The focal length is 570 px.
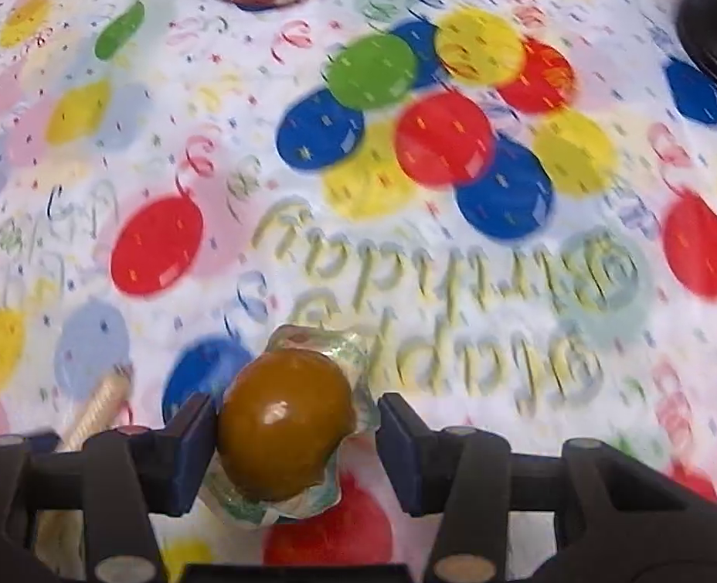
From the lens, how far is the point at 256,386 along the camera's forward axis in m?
0.140

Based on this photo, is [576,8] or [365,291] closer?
[365,291]

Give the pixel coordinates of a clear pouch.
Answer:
(284, 426)

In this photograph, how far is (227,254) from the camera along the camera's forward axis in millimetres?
237

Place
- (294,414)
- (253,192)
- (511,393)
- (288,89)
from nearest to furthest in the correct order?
(294,414)
(511,393)
(253,192)
(288,89)

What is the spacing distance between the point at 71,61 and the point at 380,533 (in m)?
0.313

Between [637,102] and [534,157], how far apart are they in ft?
0.221

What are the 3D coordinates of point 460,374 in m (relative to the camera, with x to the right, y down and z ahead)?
(0.038, 0.030, 0.207)

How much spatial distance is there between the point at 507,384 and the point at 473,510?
0.438 feet

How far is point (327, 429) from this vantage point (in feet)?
0.458

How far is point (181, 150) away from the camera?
0.262 metres

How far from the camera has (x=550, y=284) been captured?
216mm

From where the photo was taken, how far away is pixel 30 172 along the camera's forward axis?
0.890ft

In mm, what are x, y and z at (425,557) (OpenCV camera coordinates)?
(25, 91, 182)

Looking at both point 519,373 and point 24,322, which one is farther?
point 24,322

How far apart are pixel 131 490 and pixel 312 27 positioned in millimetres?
272

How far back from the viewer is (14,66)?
1.027ft

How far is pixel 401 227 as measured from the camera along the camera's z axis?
23.3 cm
